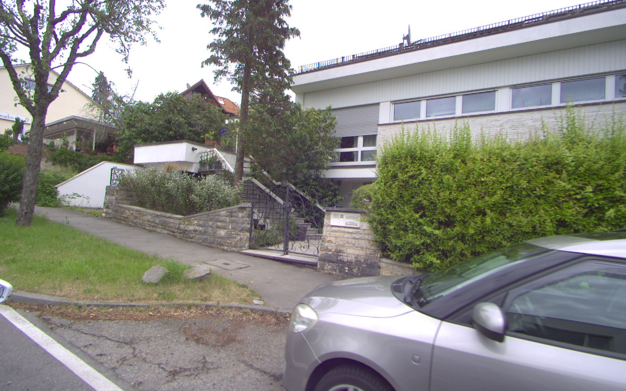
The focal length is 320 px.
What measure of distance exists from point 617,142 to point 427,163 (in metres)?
2.30

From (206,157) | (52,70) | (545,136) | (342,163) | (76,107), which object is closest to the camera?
(545,136)

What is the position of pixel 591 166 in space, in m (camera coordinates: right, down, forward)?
(3.45, -0.46, 4.00)

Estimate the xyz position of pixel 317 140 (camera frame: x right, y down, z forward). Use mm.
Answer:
(104, -2188, 11496)

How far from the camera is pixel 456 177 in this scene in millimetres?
4954

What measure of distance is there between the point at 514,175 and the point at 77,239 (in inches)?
306

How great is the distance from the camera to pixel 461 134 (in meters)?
5.09

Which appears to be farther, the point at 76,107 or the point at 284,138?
the point at 76,107

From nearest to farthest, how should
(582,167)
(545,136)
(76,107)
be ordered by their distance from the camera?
(582,167) → (545,136) → (76,107)

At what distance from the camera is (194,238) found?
8.58m

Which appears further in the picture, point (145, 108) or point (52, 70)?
point (145, 108)

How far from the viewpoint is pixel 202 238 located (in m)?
8.38

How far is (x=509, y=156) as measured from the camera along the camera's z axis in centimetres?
468

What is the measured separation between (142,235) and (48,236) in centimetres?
270

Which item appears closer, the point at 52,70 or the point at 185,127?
the point at 52,70

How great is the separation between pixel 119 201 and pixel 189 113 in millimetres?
10202

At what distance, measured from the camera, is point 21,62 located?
6.86 metres

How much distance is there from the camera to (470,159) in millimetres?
4987

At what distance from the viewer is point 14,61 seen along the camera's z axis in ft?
22.1

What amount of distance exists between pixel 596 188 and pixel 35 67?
952 cm

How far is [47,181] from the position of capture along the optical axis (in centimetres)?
1302

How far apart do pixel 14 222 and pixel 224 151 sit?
9.07 metres

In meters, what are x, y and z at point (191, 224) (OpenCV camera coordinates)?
(-3.33, 0.51, 8.71)
